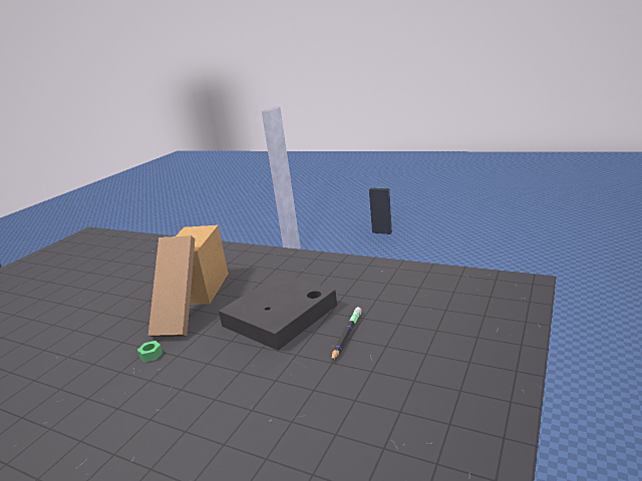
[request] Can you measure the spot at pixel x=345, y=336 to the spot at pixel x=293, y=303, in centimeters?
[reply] 9.6 cm
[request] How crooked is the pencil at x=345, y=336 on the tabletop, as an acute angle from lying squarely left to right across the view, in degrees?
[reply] 69 deg
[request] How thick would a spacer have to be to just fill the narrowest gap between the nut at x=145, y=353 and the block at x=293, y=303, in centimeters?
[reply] 8.7 cm
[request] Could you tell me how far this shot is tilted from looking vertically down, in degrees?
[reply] 67 deg
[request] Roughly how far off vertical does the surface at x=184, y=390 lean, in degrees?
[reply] 90 deg
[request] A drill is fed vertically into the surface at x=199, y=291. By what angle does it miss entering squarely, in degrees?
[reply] 90 deg
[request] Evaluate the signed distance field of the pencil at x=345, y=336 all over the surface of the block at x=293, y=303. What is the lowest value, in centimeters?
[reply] 3.6 cm
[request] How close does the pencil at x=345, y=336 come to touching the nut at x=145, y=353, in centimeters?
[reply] 23.1 cm
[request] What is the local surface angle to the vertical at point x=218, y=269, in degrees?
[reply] 0 deg
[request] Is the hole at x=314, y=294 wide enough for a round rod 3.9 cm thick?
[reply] no
